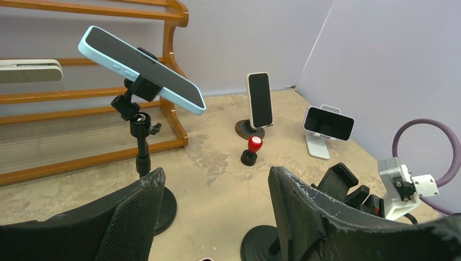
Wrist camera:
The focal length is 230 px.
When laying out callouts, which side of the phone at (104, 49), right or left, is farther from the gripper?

left

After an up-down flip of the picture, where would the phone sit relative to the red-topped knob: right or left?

left

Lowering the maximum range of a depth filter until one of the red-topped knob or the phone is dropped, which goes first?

the red-topped knob

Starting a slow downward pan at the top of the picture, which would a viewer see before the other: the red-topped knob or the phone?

the phone

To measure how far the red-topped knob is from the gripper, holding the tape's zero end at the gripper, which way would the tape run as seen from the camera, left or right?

right

